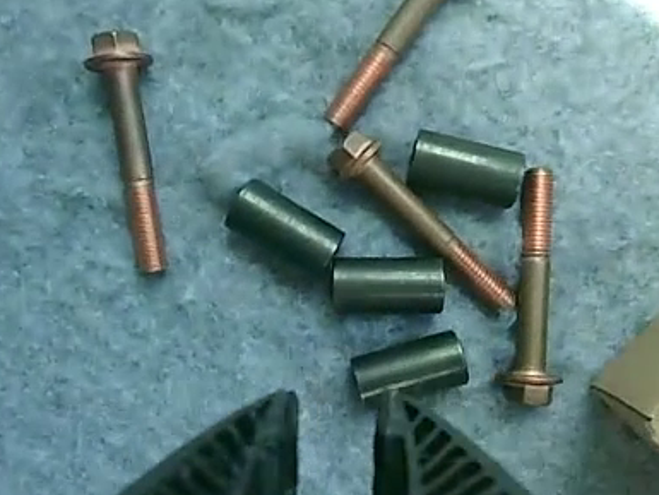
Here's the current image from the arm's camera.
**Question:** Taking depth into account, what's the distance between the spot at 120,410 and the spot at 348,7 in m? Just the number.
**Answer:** 0.149

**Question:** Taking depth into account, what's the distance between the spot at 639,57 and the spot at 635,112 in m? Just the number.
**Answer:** 0.018

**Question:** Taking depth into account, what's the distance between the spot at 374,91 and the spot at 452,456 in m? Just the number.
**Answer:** 0.160

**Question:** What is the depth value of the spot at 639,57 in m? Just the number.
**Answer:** 0.251

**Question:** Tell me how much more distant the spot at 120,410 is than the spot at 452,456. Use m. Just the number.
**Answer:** 0.142

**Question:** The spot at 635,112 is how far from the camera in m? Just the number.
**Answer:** 0.250

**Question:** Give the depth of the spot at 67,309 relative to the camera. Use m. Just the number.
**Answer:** 0.251

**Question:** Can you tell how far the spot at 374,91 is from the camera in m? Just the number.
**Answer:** 0.247

